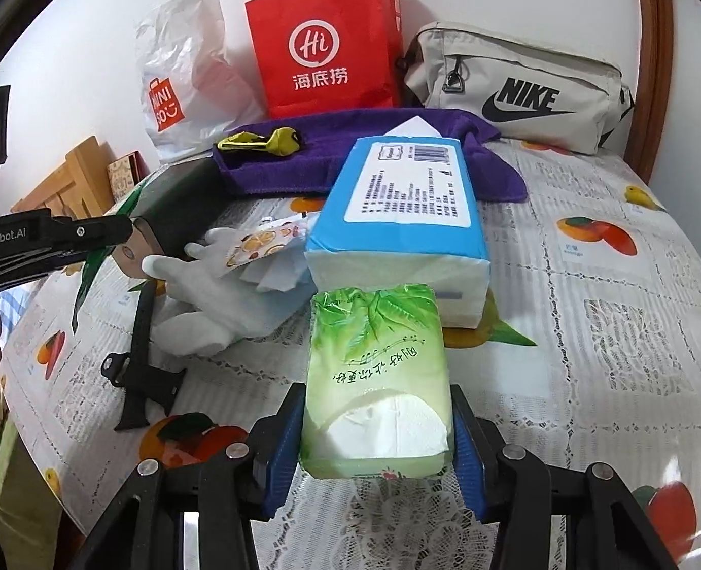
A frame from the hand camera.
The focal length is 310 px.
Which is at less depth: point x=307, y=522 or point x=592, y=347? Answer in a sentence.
Measured from the camera, the closer of point x=307, y=522 and point x=592, y=347 is point x=307, y=522.
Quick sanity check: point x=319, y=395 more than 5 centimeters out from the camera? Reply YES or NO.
YES.
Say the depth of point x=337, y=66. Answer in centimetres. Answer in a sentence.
From where the picture was taken, point x=337, y=66 is about 40.5 centimeters away.
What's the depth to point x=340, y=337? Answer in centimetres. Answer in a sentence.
Relative to the camera, point x=340, y=337 sits at a depth of 11.4 centimeters.
